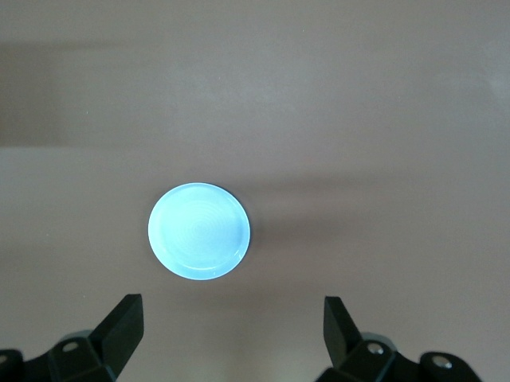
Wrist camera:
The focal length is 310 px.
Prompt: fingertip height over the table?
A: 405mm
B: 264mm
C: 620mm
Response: A

